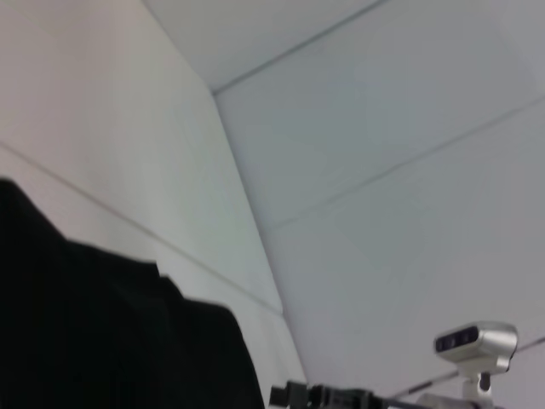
please estimate depth for the point at (261, 27)
Answer: about 1.128 m
Which lies at a shorter distance from the camera: the point at (322, 73) or the shirt seen at (102, 333)?
Answer: the shirt seen at (102, 333)
How far apart are the shirt seen at (102, 333) and the point at (297, 233) in real space, point to point?
Answer: about 0.667 m
Please compare the point at (31, 54) and the point at (421, 236) and say which is nearer to the camera.
Answer: the point at (31, 54)
How far does the point at (297, 233) lie from the point of view of this shot?
Answer: about 1.052 m
